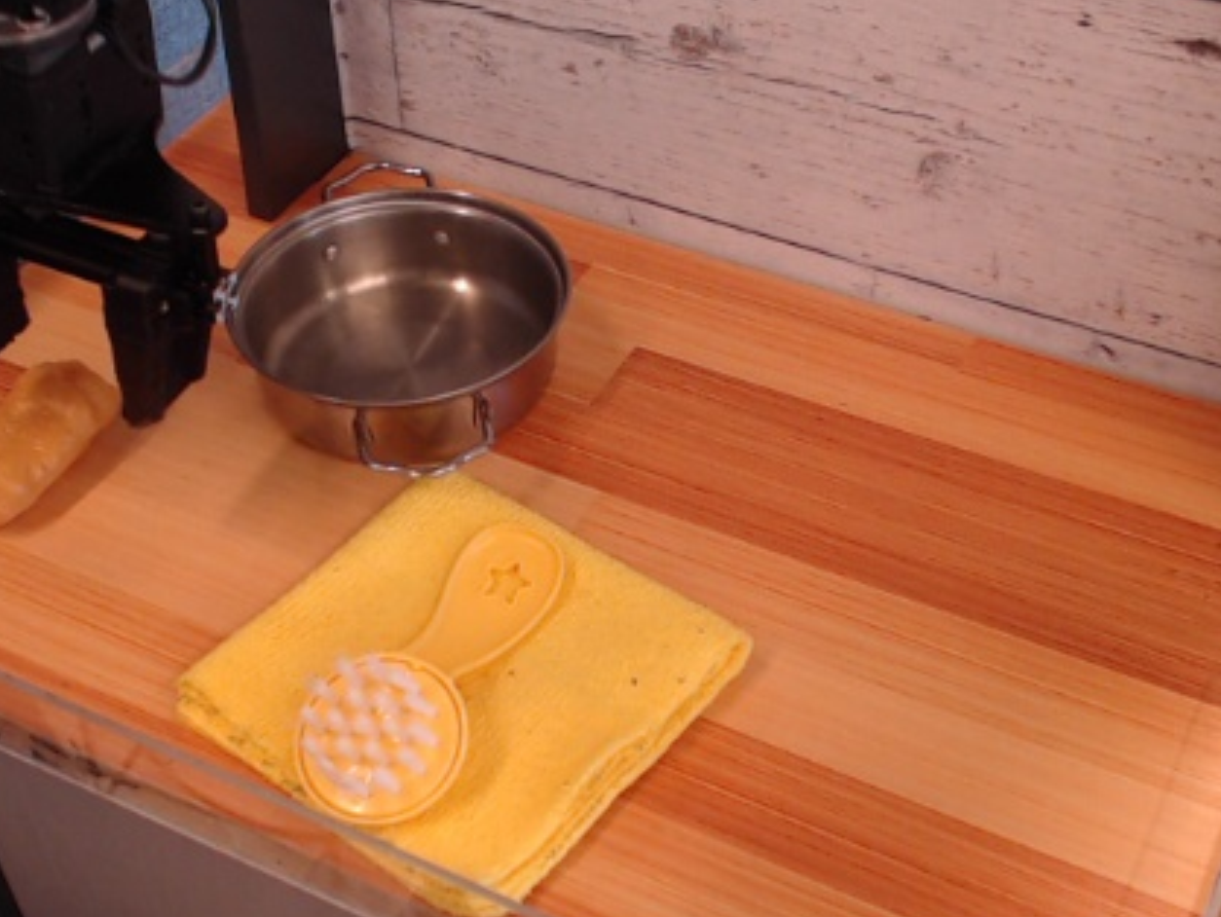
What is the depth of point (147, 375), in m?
0.45
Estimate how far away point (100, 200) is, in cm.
42.4
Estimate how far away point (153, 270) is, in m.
0.43
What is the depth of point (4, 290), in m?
0.48
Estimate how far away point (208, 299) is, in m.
0.43
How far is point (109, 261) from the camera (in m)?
0.44
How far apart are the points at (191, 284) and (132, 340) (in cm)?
2.1
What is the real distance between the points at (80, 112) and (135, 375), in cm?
6.7
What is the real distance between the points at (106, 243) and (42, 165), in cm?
3.1
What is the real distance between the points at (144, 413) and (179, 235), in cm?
5.8
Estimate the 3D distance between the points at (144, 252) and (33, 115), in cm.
4.1
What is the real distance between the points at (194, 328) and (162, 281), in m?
0.04
